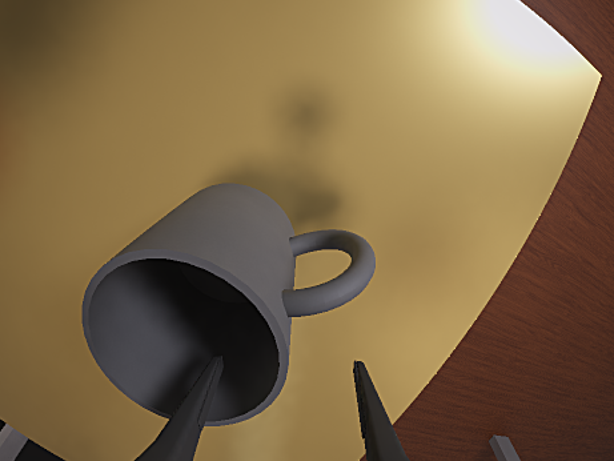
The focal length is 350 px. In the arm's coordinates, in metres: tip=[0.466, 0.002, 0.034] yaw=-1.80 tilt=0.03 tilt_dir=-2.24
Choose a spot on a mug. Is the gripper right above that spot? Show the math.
Mug: pixel (204, 315)
Going straight down, the gripper lands at: (293, 283)
Offset right in the image ≈ -0.050 m
Offset up in the image ≈ -0.010 m
Image right, in the arm's axes = (cos(yaw), sin(yaw)) = (cos(-1.80), sin(-1.80)) = (-0.227, -0.974)
Image up, in the arm's axes = (-sin(yaw), cos(yaw)) = (0.974, -0.227)
Move = offset right × image right + offset up × image up = -0.050 × (-0.227, -0.974) + (-0.010) × (0.974, -0.227) = (0.002, 0.051) m
Goal = tip + move = (0.466, 0.002) + (0.002, 0.051) = (0.468, 0.053) m
Length of the move = √(0.002² + 0.051²) = 0.051 m
Lined up (within 0.02 m)? 0.051 ≥ 0.02, so no
